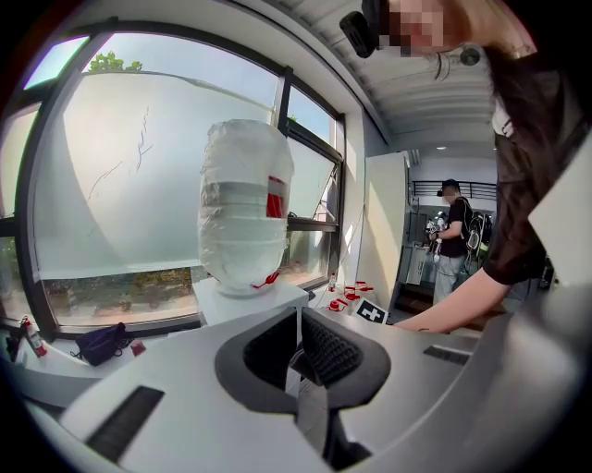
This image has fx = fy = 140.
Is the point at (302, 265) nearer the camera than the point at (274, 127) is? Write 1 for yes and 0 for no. 0
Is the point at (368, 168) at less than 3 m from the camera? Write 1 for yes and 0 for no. 1
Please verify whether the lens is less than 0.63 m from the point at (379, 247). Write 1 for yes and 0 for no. 0
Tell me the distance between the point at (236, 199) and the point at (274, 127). 0.23 m
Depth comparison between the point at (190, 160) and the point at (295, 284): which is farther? The point at (295, 284)
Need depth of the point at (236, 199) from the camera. 0.29 m
